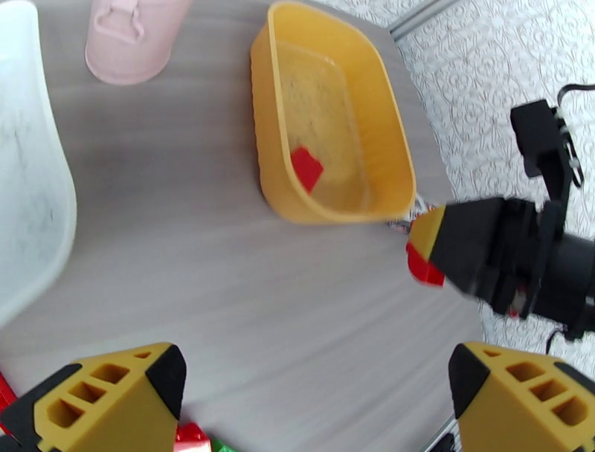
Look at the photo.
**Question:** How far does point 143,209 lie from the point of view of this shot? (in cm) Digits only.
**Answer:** 21.7

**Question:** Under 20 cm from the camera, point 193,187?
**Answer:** no

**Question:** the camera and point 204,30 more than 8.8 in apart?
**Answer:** yes

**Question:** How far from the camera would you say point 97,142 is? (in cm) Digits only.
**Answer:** 20.1

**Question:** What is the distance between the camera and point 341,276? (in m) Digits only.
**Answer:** 0.320

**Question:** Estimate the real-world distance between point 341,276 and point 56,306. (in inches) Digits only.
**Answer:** 10.6

